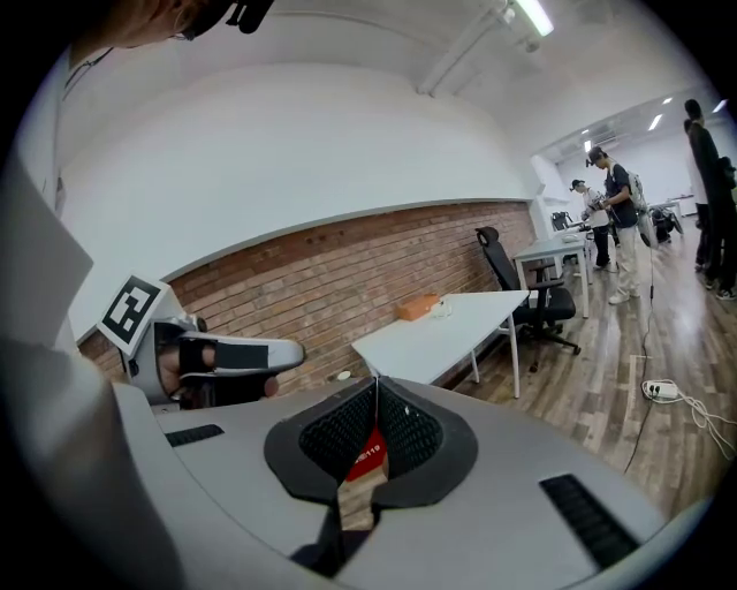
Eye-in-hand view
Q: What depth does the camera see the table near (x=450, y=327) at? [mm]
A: 710 mm
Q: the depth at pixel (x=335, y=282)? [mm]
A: 969 mm
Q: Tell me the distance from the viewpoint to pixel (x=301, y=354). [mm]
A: 133 mm
